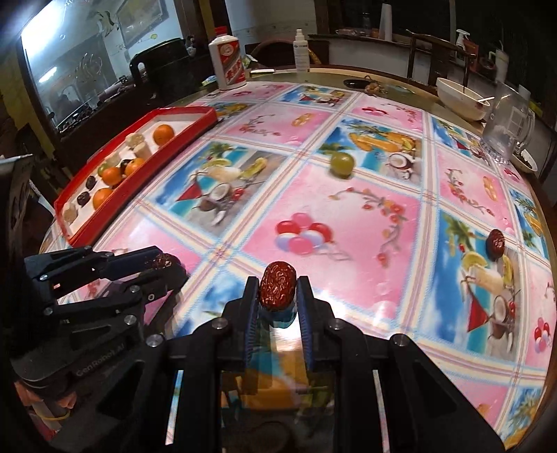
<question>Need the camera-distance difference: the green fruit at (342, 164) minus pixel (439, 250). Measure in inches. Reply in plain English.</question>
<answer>Subtracting the depth of pixel (439, 250) from that of the green fruit at (342, 164) gives 2.0 inches.</answer>
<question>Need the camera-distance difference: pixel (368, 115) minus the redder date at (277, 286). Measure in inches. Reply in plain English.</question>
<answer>Subtracting the depth of the redder date at (277, 286) from that of pixel (368, 115) gives 7.1 inches.</answer>
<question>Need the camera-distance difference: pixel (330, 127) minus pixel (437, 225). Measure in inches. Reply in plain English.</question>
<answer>Subtracting the depth of pixel (437, 225) from that of pixel (330, 127) gives 4.4 inches.</answer>
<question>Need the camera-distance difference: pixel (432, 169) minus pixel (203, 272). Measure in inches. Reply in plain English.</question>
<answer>Subtracting the depth of pixel (203, 272) from that of pixel (432, 169) gives 1.7 inches.</answer>
